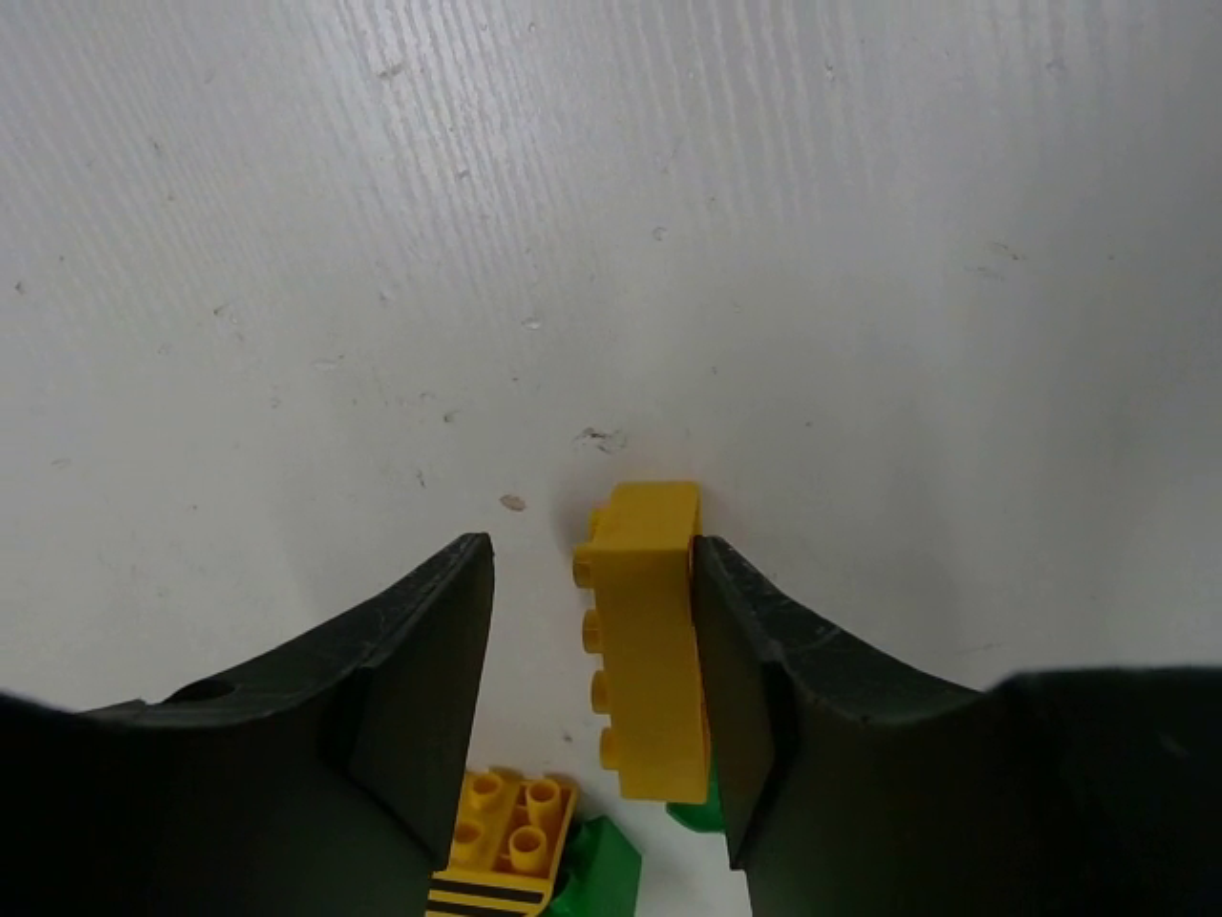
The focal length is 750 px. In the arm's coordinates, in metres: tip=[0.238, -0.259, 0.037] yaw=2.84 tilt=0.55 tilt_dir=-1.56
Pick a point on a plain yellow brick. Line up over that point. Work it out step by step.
Plain yellow brick: pixel (646, 640)
Spot straight below the gripper: (587, 550)
Offset right in the image: about 0.013 m
Offset up in the image: about -0.016 m
Image right, in the arm's axes = (cos(yaw), sin(yaw)) = (cos(2.84), sin(2.84)) = (-0.955, 0.297)
Image up, in the arm's axes = (-sin(yaw), cos(yaw)) = (-0.297, -0.955)
Move = offset right * image right + offset up * image up = 0.013 * (-0.955, 0.297) + (-0.016) * (-0.297, -0.955) = (-0.008, 0.019) m
Target = tip + move = (0.238, -0.259) + (-0.008, 0.019) = (0.230, -0.240) m
Distance to move = sqrt((-0.008)^2 + 0.019^2) = 0.021 m
Lined up to begin with (within 0.02 m)? 0.021 >= 0.02, so no
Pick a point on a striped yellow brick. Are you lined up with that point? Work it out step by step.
Striped yellow brick: pixel (501, 841)
Spot straight below the gripper: (587, 550)
Offset right in the image: about -0.025 m
Offset up in the image: about -0.087 m
Image right, in the arm's axes = (cos(yaw), sin(yaw)) = (cos(2.84), sin(2.84)) = (-0.955, 0.297)
Image up, in the arm's axes = (-sin(yaw), cos(yaw)) = (-0.297, -0.955)
Move = offset right * image right + offset up * image up = -0.025 * (-0.955, 0.297) + (-0.087) * (-0.297, -0.955) = (0.050, 0.076) m
Target = tip + move = (0.238, -0.259) + (0.050, 0.076) = (0.288, -0.183) m
Distance to move = sqrt(0.050^2 + 0.076^2) = 0.091 m
Lined up (within 0.02 m)? 0.091 >= 0.02, so no
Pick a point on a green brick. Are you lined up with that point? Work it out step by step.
Green brick: pixel (608, 870)
Spot straight below the gripper: (587, 550)
Offset right in the image: about 0.000 m
Offset up in the image: about -0.102 m
Image right, in the arm's axes = (cos(yaw), sin(yaw)) = (cos(2.84), sin(2.84)) = (-0.955, 0.297)
Image up, in the arm's axes = (-sin(yaw), cos(yaw)) = (-0.297, -0.955)
Move = offset right * image right + offset up * image up = 0.000 * (-0.955, 0.297) + (-0.102) * (-0.297, -0.955) = (0.030, 0.097) m
Target = tip + move = (0.238, -0.259) + (0.030, 0.097) = (0.268, -0.162) m
Distance to move = sqrt(0.030^2 + 0.097^2) = 0.102 m
Lined up (within 0.02 m)? 0.102 >= 0.02, so no
